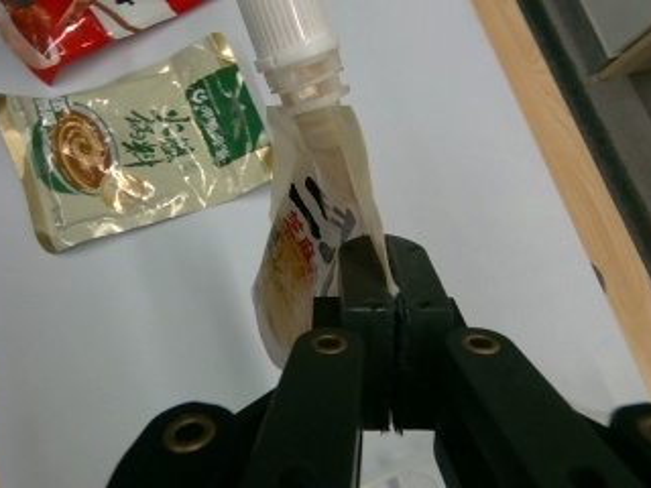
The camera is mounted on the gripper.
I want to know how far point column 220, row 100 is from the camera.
35.3 centimetres.
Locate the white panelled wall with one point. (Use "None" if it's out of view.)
None
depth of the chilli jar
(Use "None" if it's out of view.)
None
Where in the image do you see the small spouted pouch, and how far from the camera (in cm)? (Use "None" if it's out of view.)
column 308, row 218, 12.4 centimetres
